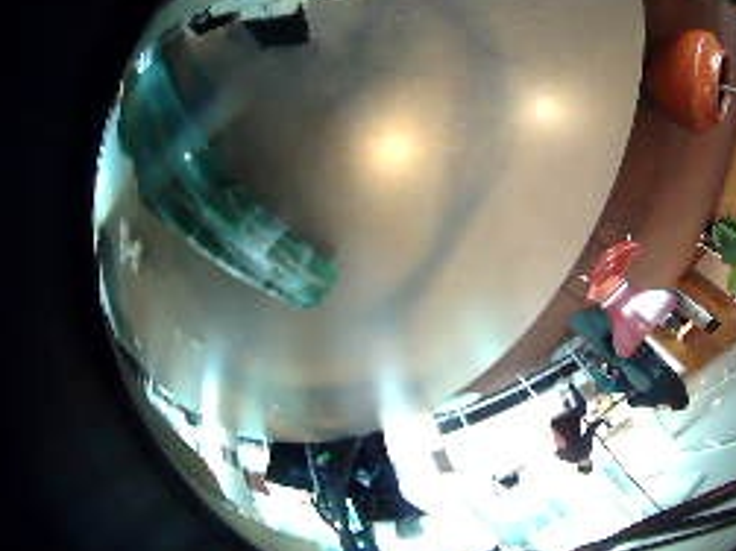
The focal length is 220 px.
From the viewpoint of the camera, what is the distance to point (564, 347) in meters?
2.126

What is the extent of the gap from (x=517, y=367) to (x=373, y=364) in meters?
2.824

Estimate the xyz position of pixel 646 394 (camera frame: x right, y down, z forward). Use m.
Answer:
(2.050, 1.325, 0.786)

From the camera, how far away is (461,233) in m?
0.111

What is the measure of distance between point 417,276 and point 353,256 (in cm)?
3.9

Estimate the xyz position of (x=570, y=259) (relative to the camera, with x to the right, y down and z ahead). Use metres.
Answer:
(0.159, -0.005, 0.128)

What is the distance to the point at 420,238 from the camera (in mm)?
114

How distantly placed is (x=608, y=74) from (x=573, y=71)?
0.032 metres

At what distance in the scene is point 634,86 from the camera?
0.029 meters

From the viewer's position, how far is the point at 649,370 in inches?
32.70

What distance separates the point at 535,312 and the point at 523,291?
0.151 ft

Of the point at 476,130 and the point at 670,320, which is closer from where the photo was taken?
the point at 476,130

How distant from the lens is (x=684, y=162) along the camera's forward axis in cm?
31.8

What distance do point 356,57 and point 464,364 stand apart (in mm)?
252

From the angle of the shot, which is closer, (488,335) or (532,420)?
(488,335)

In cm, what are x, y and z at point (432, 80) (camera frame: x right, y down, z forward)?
(1.6, -7.5, 6.5)

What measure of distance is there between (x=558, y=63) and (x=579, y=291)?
2.115 m

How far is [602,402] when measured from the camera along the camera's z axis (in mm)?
1707

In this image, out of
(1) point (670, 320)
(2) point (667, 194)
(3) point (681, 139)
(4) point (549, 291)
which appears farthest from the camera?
(1) point (670, 320)

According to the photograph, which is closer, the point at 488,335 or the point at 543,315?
the point at 488,335

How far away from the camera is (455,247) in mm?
117

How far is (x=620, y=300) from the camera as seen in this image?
26.47 inches

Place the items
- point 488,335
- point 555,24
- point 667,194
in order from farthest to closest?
point 667,194 > point 488,335 > point 555,24
